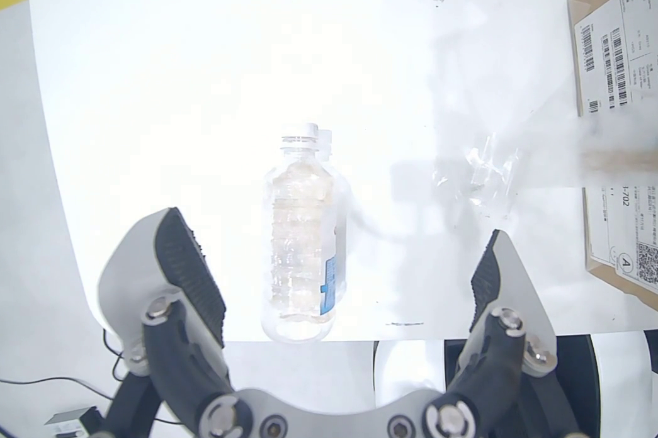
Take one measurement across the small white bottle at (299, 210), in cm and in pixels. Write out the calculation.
Real size ≈ 16.5 cm
Opposite edges: (298, 341), (301, 125)
Size in pixels = √((301 − 298)² + (341 − 125)²) = 216 px
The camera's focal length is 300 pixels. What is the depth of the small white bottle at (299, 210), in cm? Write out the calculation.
Depth = focal length × real size / size in pixels = 300 × 16.5 / 216 = 22.9 cm
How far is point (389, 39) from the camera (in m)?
0.26
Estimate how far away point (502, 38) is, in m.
0.25
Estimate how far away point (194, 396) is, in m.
0.07
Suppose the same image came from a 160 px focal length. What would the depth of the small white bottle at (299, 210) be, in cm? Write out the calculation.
Depth = focal length × real size / size in pixels = 160 × 16.5 / 216 = 12.2 cm
